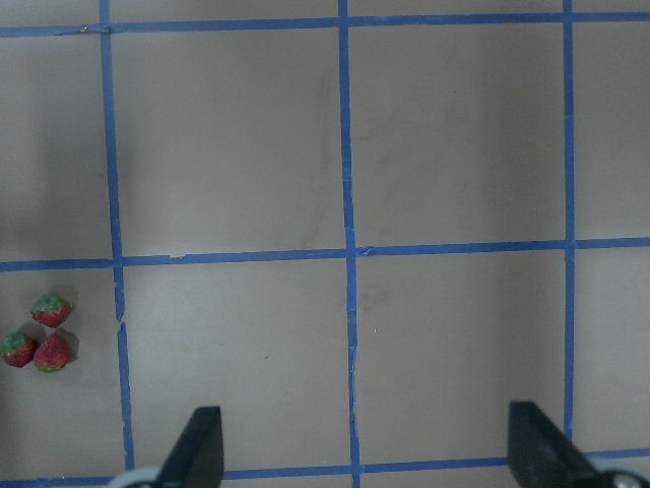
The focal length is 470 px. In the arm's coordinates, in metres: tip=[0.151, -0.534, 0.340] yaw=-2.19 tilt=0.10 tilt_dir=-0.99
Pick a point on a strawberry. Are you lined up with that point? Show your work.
Strawberry: pixel (16, 348)
Going straight down, the gripper lands at: (330, 297)
Error right in the image ≈ -0.312 m
Error up in the image ≈ -0.039 m
Image right, in the arm's axes = (cos(yaw), sin(yaw)) = (cos(-2.19), sin(-2.19)) = (-0.580, -0.814)
Image up, in the arm's axes = (-sin(yaw), cos(yaw)) = (0.814, -0.580)
Move = error right * image right + error up * image up = -0.312 * (-0.580, -0.814) + (-0.039) * (0.814, -0.580) = (0.149, 0.277) m
Goal = tip + move = (0.151, -0.534) + (0.149, 0.277) = (0.300, -0.257) m
Distance to move = sqrt(0.149^2 + 0.277^2) = 0.315 m
Lined up (within 0.02 m)? 0.315 >= 0.02, so no
